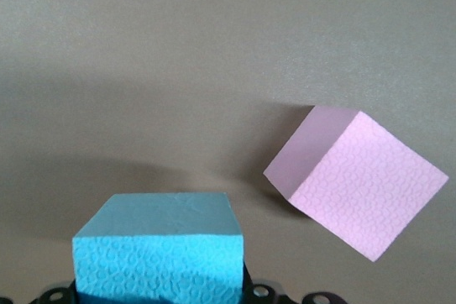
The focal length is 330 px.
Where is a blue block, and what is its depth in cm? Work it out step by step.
Location: (158, 257)
Edges: (75, 267), (242, 267)
Span in the image = 242 - 75 = 167 px
Actual span ≈ 5.7 cm
Distance from the camera = focal length · actual span / span in the image = 330 · 5.7 / 167 = 11.3 cm
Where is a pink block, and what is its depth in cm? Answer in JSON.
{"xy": [343, 170], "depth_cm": 16.5}
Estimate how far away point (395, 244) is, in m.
0.237
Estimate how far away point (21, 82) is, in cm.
22.4
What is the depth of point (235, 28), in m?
0.215
